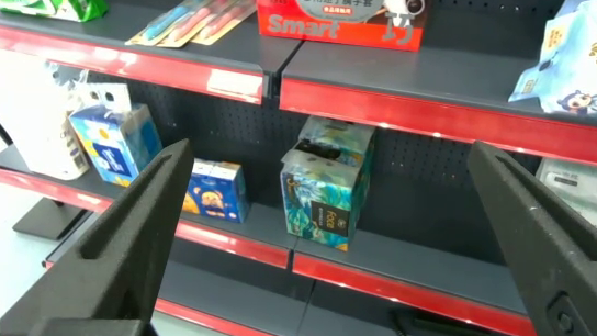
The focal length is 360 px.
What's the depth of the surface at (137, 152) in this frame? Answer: 740 millimeters.
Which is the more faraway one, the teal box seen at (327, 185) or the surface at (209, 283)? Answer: The surface at (209, 283).
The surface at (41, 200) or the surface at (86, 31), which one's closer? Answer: The surface at (86, 31).
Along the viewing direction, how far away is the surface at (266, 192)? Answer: 801 millimeters.
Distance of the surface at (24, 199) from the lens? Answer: 1325 millimeters.
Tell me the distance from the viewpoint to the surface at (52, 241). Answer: 1190 millimeters.
